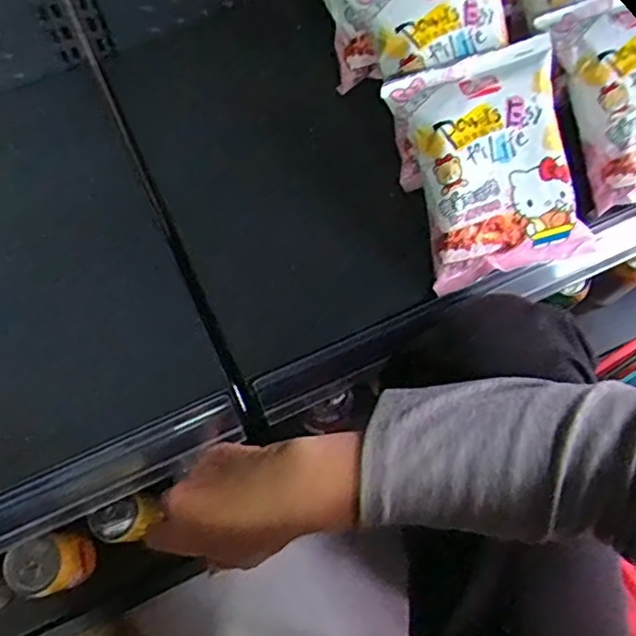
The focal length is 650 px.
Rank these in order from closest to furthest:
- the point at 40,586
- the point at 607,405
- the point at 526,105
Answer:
the point at 607,405 → the point at 526,105 → the point at 40,586

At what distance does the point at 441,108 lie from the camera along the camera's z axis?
485 mm

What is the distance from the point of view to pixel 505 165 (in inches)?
19.74

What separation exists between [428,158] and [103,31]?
0.308 m

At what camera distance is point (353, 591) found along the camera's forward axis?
81.0 centimetres

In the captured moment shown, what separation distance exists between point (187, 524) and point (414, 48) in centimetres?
39.3

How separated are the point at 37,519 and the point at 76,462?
5.9 centimetres

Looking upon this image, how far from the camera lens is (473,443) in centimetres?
37.9

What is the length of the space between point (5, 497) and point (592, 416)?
1.509ft

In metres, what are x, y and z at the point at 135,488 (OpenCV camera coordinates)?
(-0.154, 0.144, 0.545)

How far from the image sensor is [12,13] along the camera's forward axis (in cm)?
51.4

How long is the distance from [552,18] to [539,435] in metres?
0.336

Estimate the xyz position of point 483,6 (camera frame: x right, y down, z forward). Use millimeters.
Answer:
(135, -253, 525)

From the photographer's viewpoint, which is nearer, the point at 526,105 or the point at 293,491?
the point at 293,491

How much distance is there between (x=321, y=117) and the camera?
0.624 meters

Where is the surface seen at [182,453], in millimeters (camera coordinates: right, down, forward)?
(-111, 111, 530)

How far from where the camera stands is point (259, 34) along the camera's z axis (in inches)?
23.98

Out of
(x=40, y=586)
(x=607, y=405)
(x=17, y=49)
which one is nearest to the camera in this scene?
(x=607, y=405)

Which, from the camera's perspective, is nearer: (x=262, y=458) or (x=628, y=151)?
(x=262, y=458)

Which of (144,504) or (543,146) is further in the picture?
(144,504)

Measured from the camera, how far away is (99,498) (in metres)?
0.546

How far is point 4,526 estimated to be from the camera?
53.8cm

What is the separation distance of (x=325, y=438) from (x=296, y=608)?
49.6 cm
